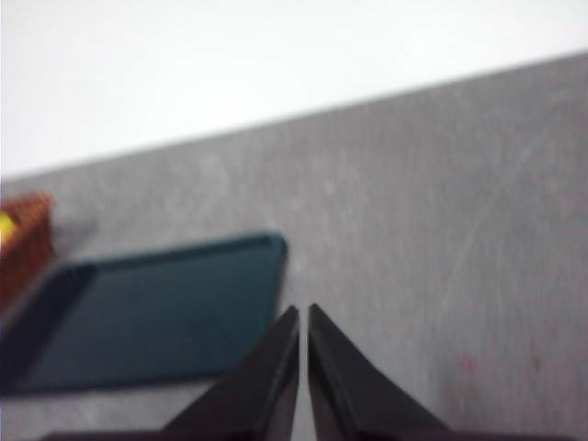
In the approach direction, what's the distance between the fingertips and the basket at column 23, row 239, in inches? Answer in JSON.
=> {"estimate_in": 12.0}
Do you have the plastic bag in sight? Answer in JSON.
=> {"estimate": false}
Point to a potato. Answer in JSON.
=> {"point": null}
